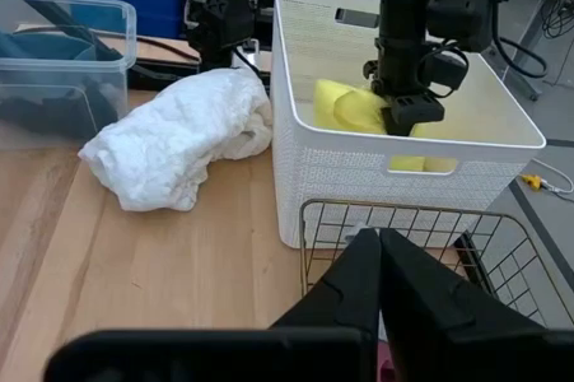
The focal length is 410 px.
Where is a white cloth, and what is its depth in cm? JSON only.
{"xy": [201, 125], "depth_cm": 55.3}
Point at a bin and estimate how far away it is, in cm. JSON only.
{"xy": [26, 87], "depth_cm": 50.1}
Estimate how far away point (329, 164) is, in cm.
43.1
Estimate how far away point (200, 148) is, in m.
0.536
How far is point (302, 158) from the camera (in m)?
0.423
